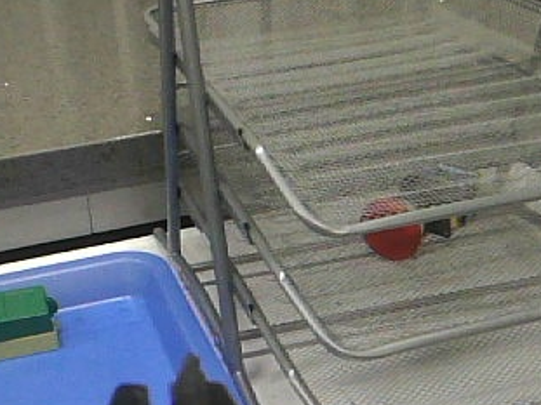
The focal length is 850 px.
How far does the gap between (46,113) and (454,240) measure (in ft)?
1.198

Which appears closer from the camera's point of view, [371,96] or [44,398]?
[44,398]

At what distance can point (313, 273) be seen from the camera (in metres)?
0.649

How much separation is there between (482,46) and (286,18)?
0.511 ft

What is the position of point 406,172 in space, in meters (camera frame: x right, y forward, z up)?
(0.072, 0.472, 0.016)

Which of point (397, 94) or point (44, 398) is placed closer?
point (44, 398)

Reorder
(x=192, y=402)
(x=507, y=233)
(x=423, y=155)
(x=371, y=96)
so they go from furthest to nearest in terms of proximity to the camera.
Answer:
(x=507, y=233) → (x=371, y=96) → (x=423, y=155) → (x=192, y=402)

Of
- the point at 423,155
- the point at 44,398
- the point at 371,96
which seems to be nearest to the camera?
the point at 423,155

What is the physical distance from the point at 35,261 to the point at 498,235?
0.375 metres

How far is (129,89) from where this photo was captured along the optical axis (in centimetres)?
80.0

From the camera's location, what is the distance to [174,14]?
0.548 metres

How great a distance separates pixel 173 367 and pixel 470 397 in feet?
0.618

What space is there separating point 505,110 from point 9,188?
1.238 feet

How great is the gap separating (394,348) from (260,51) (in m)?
0.323

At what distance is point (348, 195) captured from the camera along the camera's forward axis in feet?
1.483

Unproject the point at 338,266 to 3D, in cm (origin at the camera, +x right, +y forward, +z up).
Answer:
(5.1, 65.8, -4.9)

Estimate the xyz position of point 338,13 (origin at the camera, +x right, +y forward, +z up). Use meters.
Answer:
(0.055, 0.726, 0.156)

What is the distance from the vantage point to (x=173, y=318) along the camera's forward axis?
57.7cm

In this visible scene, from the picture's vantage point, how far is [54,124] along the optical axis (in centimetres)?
72.3

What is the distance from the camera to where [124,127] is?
713 mm

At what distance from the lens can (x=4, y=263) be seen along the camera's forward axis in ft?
2.323

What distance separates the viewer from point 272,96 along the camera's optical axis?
589 millimetres
